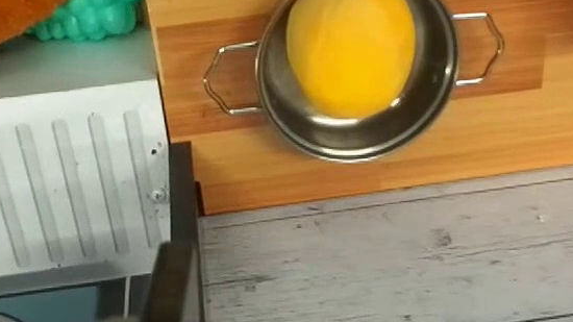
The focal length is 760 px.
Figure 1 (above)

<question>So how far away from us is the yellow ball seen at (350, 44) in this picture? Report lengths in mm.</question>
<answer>346 millimetres</answer>
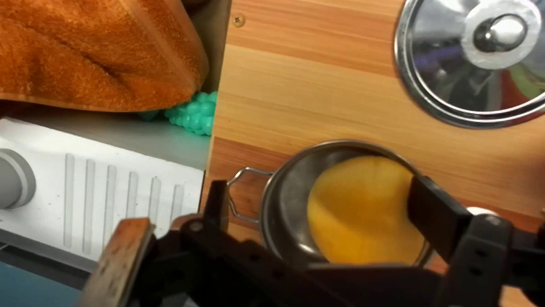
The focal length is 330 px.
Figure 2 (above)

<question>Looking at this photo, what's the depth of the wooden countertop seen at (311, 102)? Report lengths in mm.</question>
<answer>216 millimetres</answer>
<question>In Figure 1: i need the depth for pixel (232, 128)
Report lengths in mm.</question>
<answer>407 millimetres</answer>
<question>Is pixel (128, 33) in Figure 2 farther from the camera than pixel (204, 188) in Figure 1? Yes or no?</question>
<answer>no</answer>
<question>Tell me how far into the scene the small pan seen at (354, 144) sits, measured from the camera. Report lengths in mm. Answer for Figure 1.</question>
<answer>384 millimetres</answer>
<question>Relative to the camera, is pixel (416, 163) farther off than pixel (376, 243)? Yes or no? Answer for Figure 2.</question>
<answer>yes</answer>
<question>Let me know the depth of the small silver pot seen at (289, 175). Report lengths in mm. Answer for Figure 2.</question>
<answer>209 millimetres</answer>
